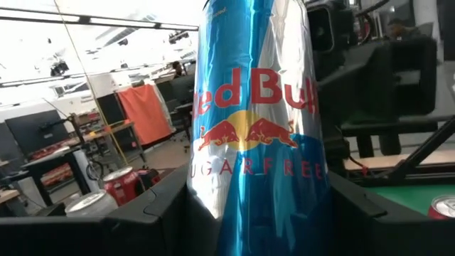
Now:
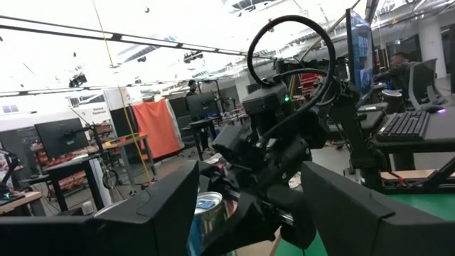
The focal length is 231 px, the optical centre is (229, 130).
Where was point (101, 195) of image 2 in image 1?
[89, 187]
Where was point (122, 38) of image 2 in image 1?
[91, 20]
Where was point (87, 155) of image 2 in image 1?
[68, 148]
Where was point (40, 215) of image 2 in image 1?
[22, 213]
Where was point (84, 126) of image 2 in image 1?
[62, 117]
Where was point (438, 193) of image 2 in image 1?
[405, 185]
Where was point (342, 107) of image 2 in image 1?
moved
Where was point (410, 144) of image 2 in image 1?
[385, 126]
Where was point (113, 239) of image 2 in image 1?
on the gripper
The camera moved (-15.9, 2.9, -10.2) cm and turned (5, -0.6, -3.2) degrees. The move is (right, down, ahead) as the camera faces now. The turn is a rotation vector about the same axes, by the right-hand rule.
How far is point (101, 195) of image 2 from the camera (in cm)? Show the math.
Match in image 1: (89, 187)
Lens distortion: small
With the camera's turn undone = (89, 187) rotated by (-5, 0.6, 3.2) degrees = (85, 200)
Shift in x = 85 - 101 = -16 px
Pixels from centre = 85 - 229 = -144 px
Depth = (focal length * move right - pixels from centre * move ahead) / shift = (231 * (-15.9) - (-144) * (-10.2)) / (-16) = (-3672.9 - 1468.8) / (-16) = -5141.7 / (-16) = 321.4 cm
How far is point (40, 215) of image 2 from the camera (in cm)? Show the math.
Match in image 1: (22, 213)
Lens distortion: small
With the camera's turn undone = (22, 213) rotated by (-5, 0.6, 3.2) degrees = (14, 223)
Shift in x = 14 - 40 = -26 px
Pixels from centre = 14 - 229 = -215 px
Depth = (focal length * move right - pixels from centre * move ahead) / shift = (231 * (-15.9) - (-215) * (-10.2)) / (-26) = (-3672.9 - 2193) / (-26) = -5865.9 / (-26) = 225.6 cm
